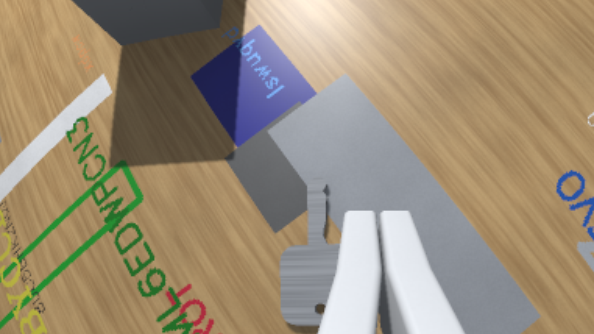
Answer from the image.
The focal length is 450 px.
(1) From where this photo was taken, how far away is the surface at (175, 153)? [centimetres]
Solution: Roughly 17.8 centimetres from the viewpoint.
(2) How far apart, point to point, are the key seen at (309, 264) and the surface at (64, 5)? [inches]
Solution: I get 7.9 inches.
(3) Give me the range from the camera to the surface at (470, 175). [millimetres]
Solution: Roughly 149 millimetres.
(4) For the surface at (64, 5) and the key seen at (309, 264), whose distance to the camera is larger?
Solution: the surface at (64, 5)
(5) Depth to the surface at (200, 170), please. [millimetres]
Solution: I'd say 173 millimetres.
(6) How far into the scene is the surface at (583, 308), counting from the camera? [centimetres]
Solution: Estimated at 12.7 centimetres.
